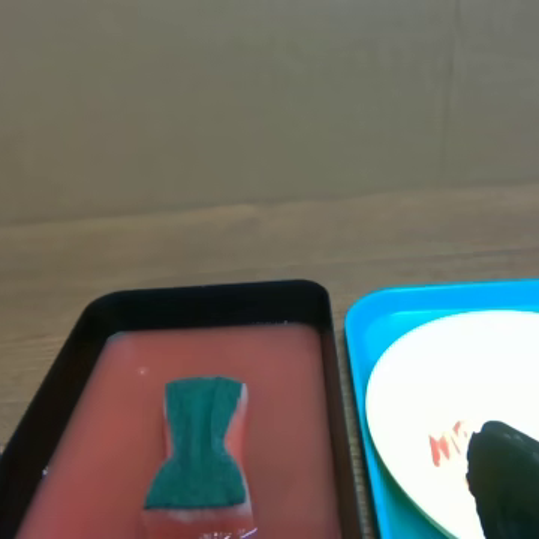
<question>Straight-line distance, gripper fingertips to the glossy plate at x=538, y=372? Use a full sentence.</question>
<answer>The separation between the fingertips and the glossy plate at x=538, y=372 measures 28.7 cm.</answer>
